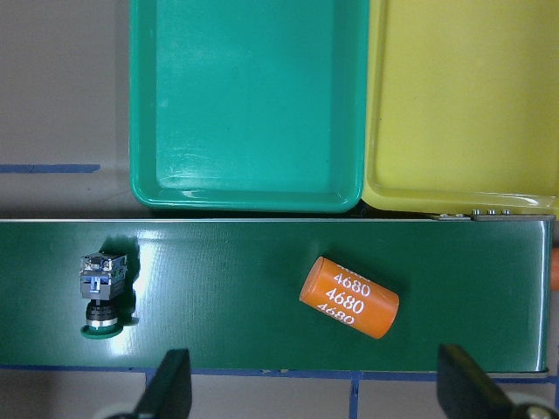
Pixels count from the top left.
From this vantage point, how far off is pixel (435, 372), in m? Approximately 0.398 metres.
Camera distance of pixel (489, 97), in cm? Approximately 44.3 centimetres.
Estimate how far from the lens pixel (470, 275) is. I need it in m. Approximately 0.390 metres.
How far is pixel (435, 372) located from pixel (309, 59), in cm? Approximately 34.8 centimetres.
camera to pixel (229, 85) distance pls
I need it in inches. Approximately 17.7 inches.
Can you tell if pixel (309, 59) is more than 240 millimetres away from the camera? Yes.
